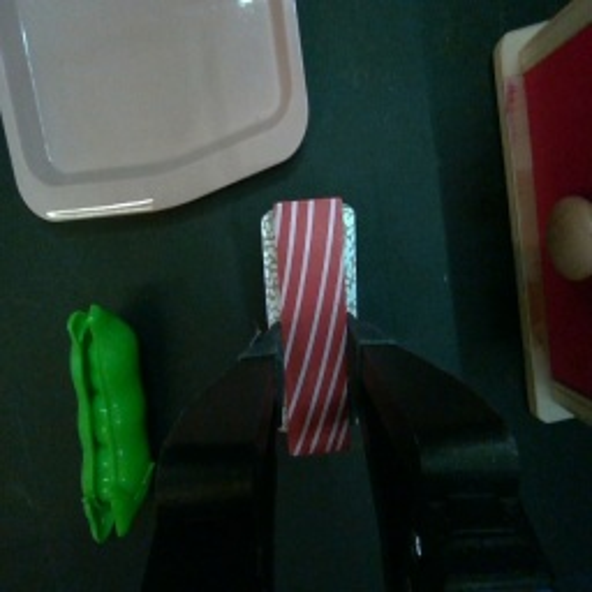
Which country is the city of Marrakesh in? Marrakesh is in Morocco.
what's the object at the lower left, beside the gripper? It's a bright green toy pea pod.
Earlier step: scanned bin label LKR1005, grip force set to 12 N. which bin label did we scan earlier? LKR1005
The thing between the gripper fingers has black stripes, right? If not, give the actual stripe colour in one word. White
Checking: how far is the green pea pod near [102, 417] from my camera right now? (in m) About 0.146 m.
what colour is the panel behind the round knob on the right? Red
